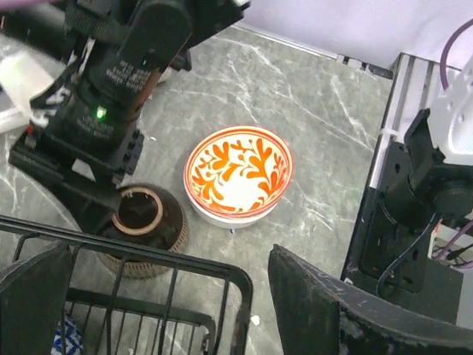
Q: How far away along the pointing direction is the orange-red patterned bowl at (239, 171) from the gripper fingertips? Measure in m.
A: 0.233 m
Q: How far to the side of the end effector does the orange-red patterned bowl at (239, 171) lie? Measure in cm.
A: right by 7.0 cm
